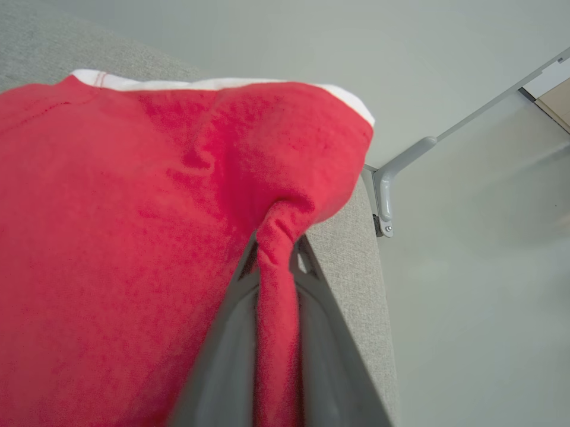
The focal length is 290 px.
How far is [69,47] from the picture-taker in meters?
0.185

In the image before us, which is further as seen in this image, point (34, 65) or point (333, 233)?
point (333, 233)

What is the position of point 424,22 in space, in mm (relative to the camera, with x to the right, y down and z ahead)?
(224, -307, 475)

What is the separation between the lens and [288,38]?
1.656 ft

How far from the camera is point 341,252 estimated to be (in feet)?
0.831

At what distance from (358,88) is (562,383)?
4.772 feet

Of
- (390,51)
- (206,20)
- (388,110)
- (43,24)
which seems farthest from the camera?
(388,110)

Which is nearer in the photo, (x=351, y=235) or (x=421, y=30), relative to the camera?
(x=351, y=235)

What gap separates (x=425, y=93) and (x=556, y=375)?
4.405 feet

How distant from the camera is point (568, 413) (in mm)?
1103

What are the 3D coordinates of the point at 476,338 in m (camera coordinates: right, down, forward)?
(0.599, 0.392, 0.943)

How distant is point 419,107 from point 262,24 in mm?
360

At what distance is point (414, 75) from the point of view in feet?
1.829

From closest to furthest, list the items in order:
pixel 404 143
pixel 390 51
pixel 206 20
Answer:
pixel 206 20 → pixel 390 51 → pixel 404 143

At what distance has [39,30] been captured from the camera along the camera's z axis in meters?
0.180

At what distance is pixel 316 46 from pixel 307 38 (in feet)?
0.069

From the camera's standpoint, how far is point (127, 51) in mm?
214

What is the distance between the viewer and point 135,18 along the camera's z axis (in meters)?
0.437

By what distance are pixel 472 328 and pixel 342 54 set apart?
35.94 inches

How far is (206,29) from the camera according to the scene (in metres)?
0.482

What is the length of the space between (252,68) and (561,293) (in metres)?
1.888

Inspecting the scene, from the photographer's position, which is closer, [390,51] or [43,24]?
[43,24]

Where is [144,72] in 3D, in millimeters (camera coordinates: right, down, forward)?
(-106, -107, 212)
